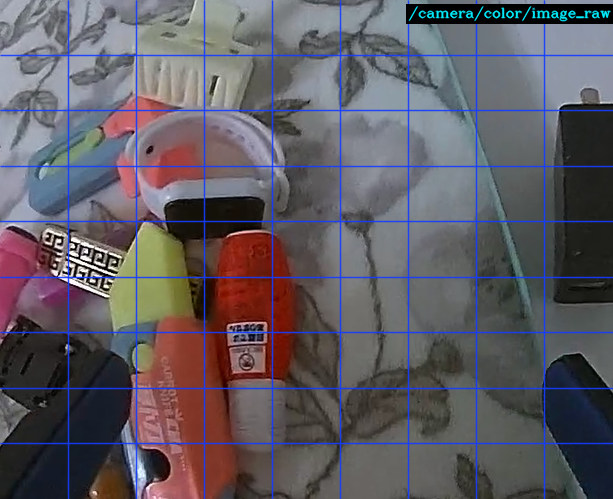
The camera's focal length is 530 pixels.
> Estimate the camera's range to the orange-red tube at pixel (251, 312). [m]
0.175 m
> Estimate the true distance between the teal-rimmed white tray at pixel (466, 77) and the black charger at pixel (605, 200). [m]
0.094 m
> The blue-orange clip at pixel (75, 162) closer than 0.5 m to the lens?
yes
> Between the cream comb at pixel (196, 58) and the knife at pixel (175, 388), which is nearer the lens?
the knife
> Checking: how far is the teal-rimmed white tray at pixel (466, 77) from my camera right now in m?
0.197 m
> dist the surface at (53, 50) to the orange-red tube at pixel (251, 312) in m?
0.263 m
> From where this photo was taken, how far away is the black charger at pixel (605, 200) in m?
0.124 m
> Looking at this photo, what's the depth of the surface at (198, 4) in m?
0.228 m
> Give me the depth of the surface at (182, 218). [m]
0.187 m
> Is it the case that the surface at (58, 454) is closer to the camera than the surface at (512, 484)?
yes
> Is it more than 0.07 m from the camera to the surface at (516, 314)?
yes
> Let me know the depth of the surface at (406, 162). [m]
0.196 m
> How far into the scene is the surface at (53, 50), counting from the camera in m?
0.315 m
